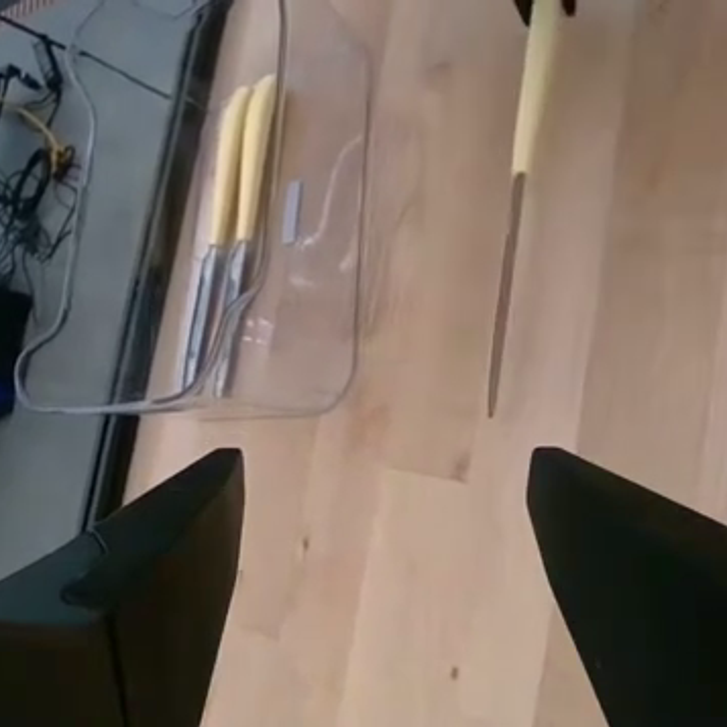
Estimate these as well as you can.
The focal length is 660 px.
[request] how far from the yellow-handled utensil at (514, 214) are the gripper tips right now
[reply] 24.0 cm
